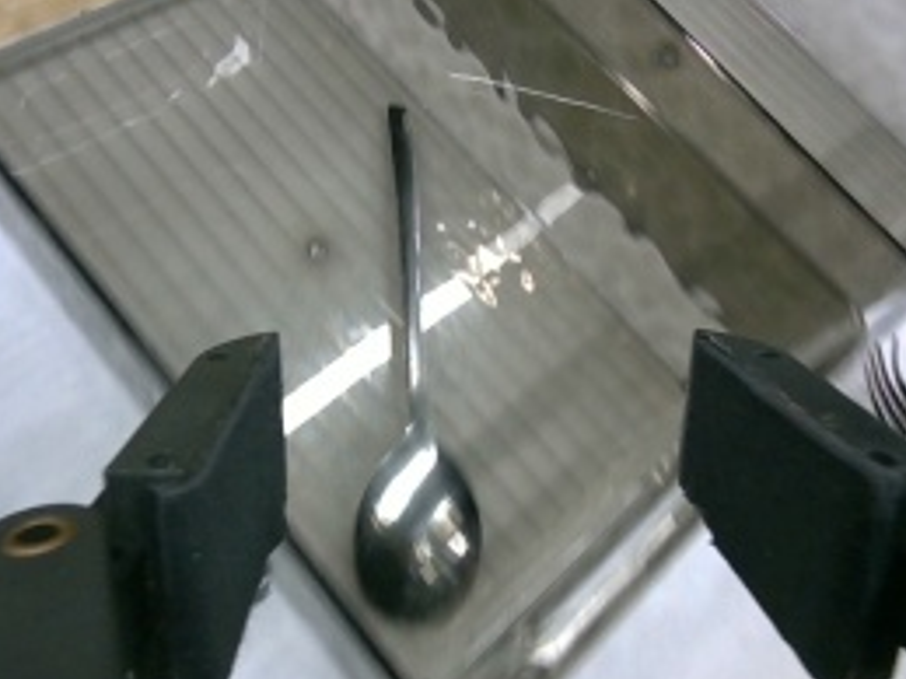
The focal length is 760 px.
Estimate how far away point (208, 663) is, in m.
0.07
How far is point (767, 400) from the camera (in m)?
0.08
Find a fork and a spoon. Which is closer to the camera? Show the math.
Fork: pixel (893, 397), depth ≈ 28.5 cm
Spoon: pixel (418, 533), depth ≈ 22.4 cm
Compare the depths: 22.4 < 28.5
Answer: spoon
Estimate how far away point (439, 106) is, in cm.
28.8
